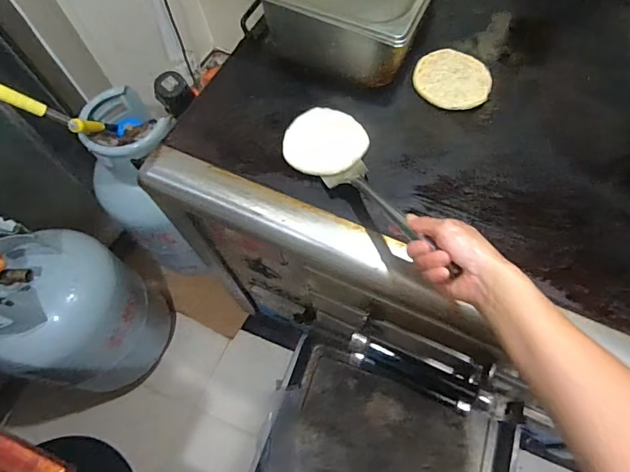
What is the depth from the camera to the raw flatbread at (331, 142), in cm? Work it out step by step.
Opposite edges: (282, 142), (370, 142)
Physical size across the view ~ 13.1 cm
Apparent size = 370 - 282 = 88 px
Focal length ~ 450 px
Distance from the camera = focal length * physical size / apparent size = 450 * 13.1 / 88 = 67.0 cm
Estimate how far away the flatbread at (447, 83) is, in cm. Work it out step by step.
Opposite edges: (412, 80), (492, 80)
Physical size across the view ~ 13.3 cm
Apparent size = 492 - 412 = 80 px
Distance from the camera = focal length * physical size / apparent size = 450 * 13.3 / 80 = 74.8 cm
